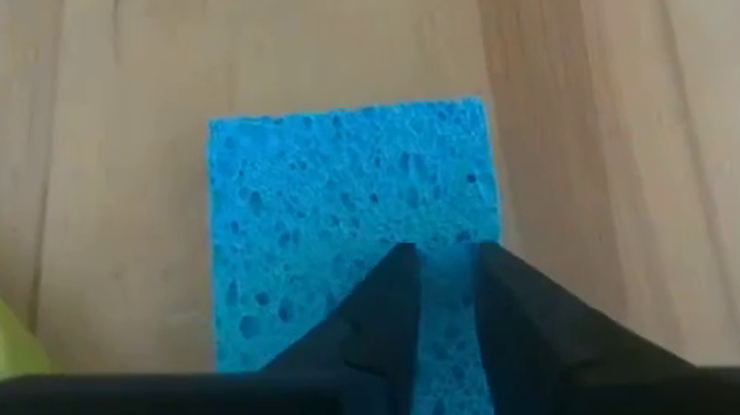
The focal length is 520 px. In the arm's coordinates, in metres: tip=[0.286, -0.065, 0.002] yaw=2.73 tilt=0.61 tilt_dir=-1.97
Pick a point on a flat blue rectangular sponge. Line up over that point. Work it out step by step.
Flat blue rectangular sponge: at (356, 230)
Going straight down, the gripper lands at: (449, 263)
Offset right in the image ≈ -0.019 m
Offset up in the image ≈ 0.007 m
Image right, in the arm's axes = (cos(yaw), sin(yaw)) = (cos(2.73), sin(2.73)) = (-0.916, 0.400)
Image up, in the arm's axes = (-sin(yaw), cos(yaw)) = (-0.400, -0.916)
Move = offset right × image right + offset up × image up = -0.019 × (-0.916, 0.400) + 0.007 × (-0.400, -0.916) = (0.015, -0.014) m
Target = tip + move = (0.286, -0.065) + (0.015, -0.014) = (0.301, -0.079) m
Length of the move = √(0.015² + (-0.014)²) = 0.021 m
Lined up before moving (within 0.02 m)? 0.021 ≥ 0.02, so no
